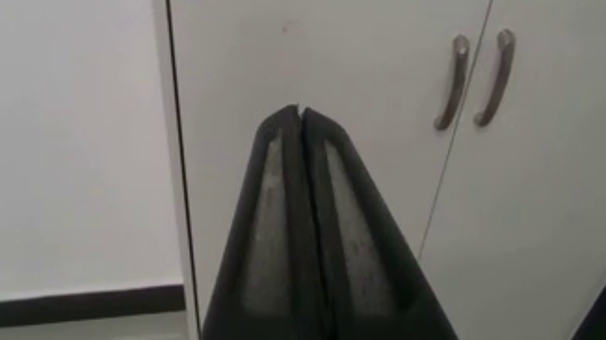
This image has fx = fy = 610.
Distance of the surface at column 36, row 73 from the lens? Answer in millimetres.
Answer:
823 mm
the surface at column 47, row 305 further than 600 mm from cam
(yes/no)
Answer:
yes
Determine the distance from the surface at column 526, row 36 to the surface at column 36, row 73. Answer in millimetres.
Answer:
629 mm
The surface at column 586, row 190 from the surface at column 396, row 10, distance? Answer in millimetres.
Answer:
366 mm
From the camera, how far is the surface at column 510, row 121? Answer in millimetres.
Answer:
629 mm
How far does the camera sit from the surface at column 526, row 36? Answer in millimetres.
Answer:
561 mm
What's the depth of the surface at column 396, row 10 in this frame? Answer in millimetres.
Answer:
508 mm
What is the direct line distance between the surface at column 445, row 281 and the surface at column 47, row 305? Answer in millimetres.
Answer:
753 mm
